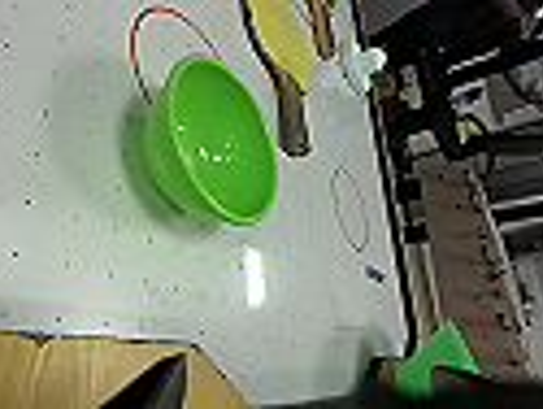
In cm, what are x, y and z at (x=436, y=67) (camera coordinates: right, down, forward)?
(85.4, -71.4, 212.0)

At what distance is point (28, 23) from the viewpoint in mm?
207

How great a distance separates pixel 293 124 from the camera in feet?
1.43

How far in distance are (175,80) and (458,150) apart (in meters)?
2.28

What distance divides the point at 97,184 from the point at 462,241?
213.3 cm

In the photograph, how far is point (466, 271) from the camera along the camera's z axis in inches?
78.70

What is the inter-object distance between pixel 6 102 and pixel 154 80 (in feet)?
0.39

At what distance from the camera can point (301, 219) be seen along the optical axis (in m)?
0.44

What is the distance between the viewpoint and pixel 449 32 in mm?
2169

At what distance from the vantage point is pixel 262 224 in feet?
1.21

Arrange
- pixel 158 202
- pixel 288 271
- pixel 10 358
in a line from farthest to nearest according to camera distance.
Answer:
1. pixel 288 271
2. pixel 158 202
3. pixel 10 358

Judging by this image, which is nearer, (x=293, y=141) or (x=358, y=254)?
(x=293, y=141)

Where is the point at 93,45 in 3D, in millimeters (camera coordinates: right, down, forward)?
(-113, -101, 243)

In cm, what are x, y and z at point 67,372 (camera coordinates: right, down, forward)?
(-8.8, 7.2, 16.4)

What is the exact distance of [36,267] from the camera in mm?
180

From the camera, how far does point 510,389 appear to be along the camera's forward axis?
0.19 metres

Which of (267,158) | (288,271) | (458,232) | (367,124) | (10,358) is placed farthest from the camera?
(458,232)

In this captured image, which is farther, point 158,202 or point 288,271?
point 288,271

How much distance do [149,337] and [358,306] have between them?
1.154 ft

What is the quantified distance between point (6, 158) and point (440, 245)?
2195mm

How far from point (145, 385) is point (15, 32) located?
0.658 ft

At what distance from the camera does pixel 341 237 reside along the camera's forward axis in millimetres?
531
